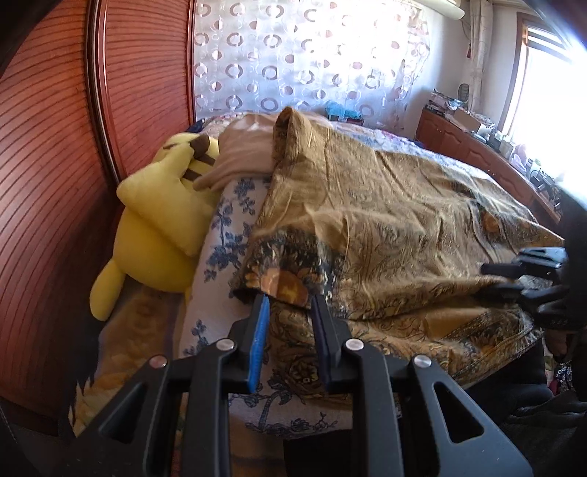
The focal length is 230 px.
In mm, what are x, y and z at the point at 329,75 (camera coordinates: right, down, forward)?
(346, -1529, 1606)

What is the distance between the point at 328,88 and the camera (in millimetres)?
1702

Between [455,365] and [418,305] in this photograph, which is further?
[418,305]

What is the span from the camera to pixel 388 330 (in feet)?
0.443

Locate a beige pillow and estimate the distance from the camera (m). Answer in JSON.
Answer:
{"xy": [239, 154], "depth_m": 0.268}

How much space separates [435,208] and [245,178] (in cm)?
22.0

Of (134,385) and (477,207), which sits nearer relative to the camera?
(134,385)

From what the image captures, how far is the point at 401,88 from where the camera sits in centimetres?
160.8

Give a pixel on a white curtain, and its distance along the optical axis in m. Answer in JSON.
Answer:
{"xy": [294, 55], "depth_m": 1.454}

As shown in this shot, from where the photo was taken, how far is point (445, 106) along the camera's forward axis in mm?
1478

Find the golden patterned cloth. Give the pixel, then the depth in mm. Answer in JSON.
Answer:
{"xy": [385, 220], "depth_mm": 175}

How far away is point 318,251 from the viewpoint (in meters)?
0.150

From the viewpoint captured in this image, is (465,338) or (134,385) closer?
(134,385)

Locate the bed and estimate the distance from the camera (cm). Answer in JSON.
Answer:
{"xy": [224, 235], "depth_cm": 19.7}

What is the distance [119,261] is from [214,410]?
15.57 inches

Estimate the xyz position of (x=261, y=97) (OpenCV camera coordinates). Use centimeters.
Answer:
(-27.2, -134.3, 173.5)

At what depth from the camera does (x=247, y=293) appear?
0.155 metres

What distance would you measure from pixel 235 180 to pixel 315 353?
0.694 feet

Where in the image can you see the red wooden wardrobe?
(55,165)

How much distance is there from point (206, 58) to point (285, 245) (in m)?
2.186

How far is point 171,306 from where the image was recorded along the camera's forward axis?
370 mm

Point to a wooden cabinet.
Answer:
(477,154)

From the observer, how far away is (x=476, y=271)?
18.0 centimetres
